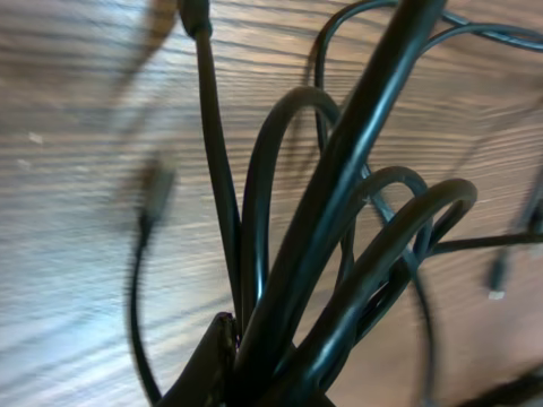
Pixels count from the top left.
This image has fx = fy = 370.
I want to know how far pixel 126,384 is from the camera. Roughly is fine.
approximately 7 in
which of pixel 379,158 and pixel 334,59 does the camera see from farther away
pixel 379,158
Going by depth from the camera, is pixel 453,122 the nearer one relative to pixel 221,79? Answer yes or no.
no
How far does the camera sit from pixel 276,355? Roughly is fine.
approximately 3 in
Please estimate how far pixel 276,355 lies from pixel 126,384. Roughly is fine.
approximately 6 in
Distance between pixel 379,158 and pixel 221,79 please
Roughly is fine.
approximately 4 in
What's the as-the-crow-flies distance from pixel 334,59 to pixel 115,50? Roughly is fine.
approximately 4 in
